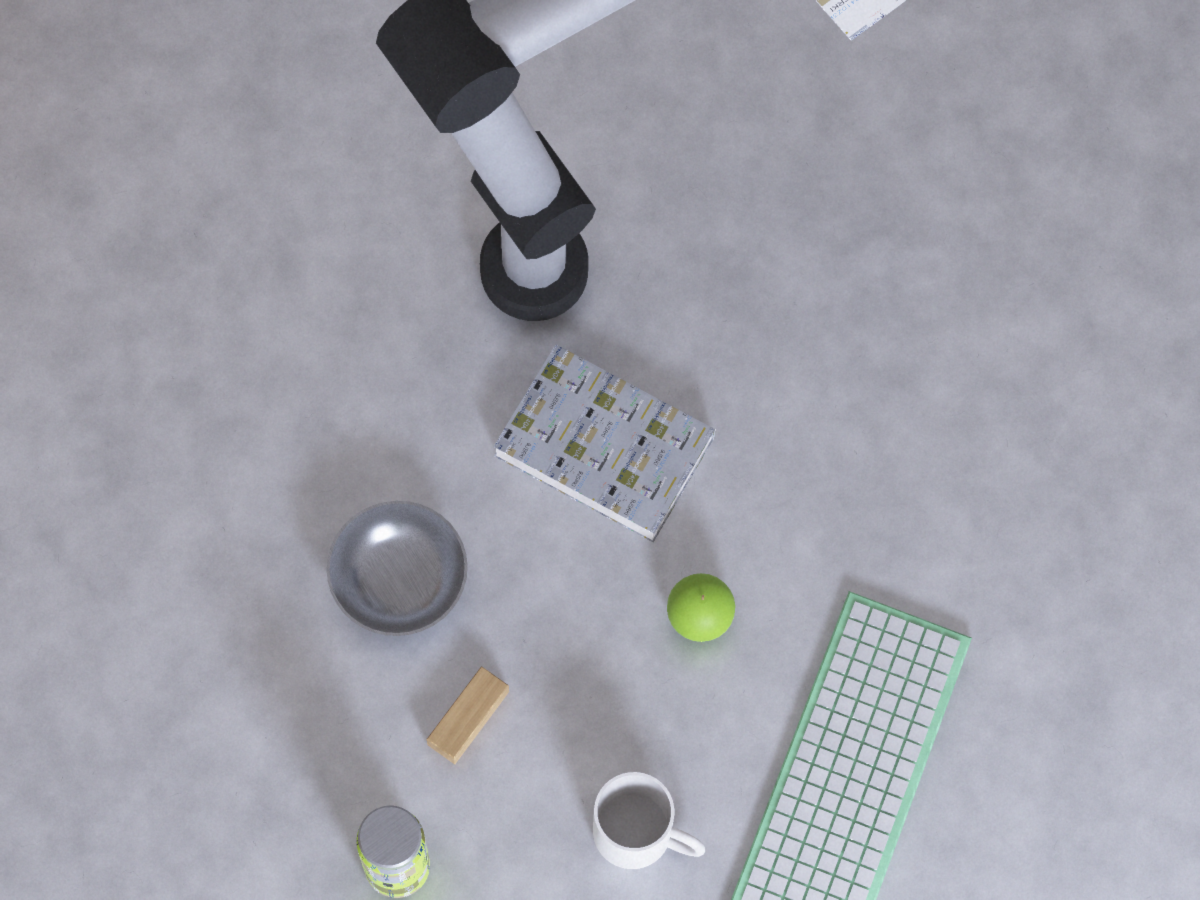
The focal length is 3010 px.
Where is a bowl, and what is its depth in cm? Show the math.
Pixel: (397, 568)
Opposite edges: (327, 568), (466, 568)
Size in the image = 466 - 327 = 139 px
Actual size ≈ 13.7 cm
Depth = focal length · actual size / size in the image = 3010 · 13.7 / 139 = 296.7 cm
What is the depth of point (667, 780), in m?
2.938
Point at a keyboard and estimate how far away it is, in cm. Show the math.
Pixel: (854, 757)
Opposite edges: (790, 745), (914, 792)
Size in the image = √((914 - 790)² + (792 - 745)²) = 133 px
Actual size ≈ 12.9 cm
Depth = focal length · actual size / size in the image = 3010 · 12.9 / 133 = 291.9 cm
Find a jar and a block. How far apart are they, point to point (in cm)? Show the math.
Jar: pixel (393, 851), depth ≈ 276.2 cm
Block: pixel (468, 715), depth ≈ 292.7 cm
Difference across the image ≈ 12.6 cm
Depth difference = 292.7 - 276.2 = 16.5 cm
Total distance = √(difference across the image² + depth difference²) = √(12.6² + 16.5²) = 20.8 cm
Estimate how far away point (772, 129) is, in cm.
316.1
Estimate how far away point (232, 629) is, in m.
2.980
